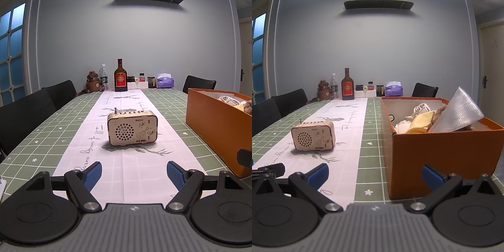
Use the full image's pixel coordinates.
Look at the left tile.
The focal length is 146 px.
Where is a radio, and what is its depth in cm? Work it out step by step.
Location: (133, 128)
Opposite edges: (107, 127), (157, 127)
Size in the image = 157 − 107 = 50 px
True size ≈ 11.6 cm
Depth = focal length × true size / size in the image = 146 × 11.6 / 50 = 33.9 cm
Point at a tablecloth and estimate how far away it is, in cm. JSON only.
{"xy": [42, 134], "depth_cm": 42.3}
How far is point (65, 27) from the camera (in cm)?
94.3
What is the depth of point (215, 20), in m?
0.997
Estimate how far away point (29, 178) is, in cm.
22.9
